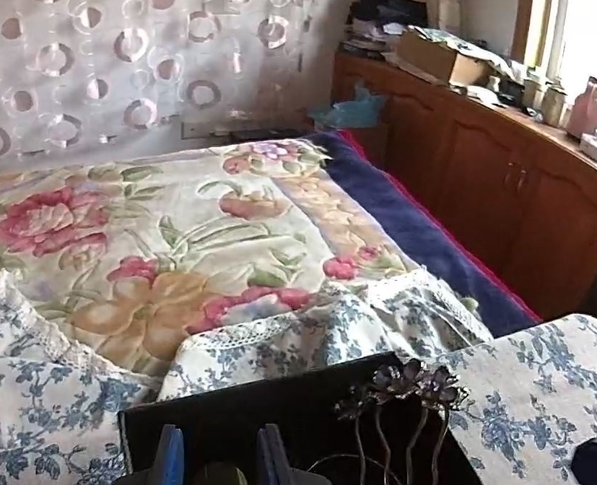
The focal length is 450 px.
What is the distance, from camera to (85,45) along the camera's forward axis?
1544 millimetres

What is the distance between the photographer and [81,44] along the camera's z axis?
1534 millimetres

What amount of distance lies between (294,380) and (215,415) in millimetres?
36

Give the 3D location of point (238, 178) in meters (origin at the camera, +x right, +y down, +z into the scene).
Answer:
(-0.151, -0.168, 1.143)

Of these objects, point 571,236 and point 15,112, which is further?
point 15,112

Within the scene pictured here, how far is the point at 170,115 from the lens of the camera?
74.37 inches

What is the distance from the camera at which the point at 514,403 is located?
0.256 m

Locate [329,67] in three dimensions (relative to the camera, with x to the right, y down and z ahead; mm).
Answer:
(178, -873, 2093)

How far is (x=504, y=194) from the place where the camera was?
4.590 feet

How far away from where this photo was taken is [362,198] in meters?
1.144

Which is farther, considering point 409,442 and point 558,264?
point 558,264

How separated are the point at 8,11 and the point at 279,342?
166.5 cm

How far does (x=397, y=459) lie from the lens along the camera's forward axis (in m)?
0.178

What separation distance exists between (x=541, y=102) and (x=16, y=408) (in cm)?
184.0

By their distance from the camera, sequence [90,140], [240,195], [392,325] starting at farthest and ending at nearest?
[90,140] > [240,195] > [392,325]

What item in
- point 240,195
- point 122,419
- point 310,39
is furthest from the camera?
point 310,39

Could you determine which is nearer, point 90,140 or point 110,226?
point 110,226

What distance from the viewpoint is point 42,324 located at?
0.598 meters

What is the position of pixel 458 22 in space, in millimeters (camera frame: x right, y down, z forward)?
(772, -1050, 1808)

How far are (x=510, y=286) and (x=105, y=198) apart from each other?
1.292m

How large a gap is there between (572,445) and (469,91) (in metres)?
1.509

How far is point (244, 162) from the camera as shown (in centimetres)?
121.9

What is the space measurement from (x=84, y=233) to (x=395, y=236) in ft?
2.242
